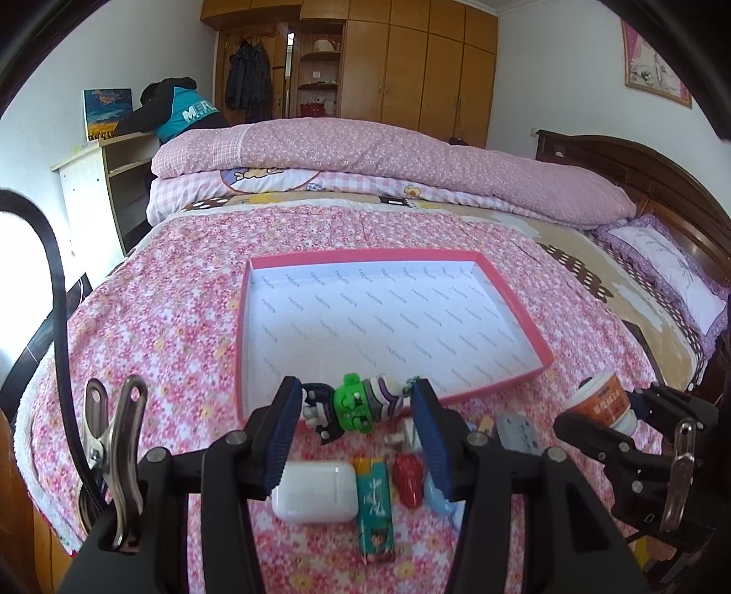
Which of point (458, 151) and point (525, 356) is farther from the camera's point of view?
point (458, 151)

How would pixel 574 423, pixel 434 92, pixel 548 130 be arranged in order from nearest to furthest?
pixel 574 423
pixel 548 130
pixel 434 92

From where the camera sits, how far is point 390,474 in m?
0.175

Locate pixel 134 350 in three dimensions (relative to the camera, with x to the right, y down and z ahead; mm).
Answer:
(-212, 37, 208)

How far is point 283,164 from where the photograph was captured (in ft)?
2.114

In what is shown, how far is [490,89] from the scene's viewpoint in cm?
200.9

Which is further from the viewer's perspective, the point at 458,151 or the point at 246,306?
the point at 458,151

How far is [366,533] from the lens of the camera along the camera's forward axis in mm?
137

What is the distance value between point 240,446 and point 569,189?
128.4cm

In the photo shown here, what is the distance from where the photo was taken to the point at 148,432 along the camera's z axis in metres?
0.164

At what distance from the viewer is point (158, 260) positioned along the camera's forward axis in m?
0.328

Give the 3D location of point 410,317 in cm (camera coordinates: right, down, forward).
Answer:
(5.6, 0.5, 27.8)

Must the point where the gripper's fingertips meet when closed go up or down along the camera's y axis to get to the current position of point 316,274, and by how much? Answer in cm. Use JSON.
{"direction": "up", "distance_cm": 7.5}

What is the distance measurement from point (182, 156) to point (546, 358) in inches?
35.18

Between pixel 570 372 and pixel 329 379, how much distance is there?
0.900 feet

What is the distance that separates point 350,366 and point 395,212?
0.429 metres

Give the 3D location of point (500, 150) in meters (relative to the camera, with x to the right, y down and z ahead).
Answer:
(1.467, -1.621, 2.188)

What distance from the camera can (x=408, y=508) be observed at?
6.20 inches

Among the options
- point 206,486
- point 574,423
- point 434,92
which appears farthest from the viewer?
point 434,92

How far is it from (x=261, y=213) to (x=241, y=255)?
0.159 metres

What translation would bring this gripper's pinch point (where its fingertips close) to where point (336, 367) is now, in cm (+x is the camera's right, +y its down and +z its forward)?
(-1.4, 1.1, 9.9)

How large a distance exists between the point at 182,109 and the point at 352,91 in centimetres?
174.8

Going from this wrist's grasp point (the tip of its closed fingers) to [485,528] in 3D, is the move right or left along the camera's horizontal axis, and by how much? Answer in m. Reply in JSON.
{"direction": "right", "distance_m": 0.029}

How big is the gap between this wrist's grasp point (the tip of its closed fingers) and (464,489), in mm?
77

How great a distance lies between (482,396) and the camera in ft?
0.721

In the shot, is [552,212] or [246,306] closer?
[246,306]

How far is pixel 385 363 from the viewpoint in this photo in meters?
0.238
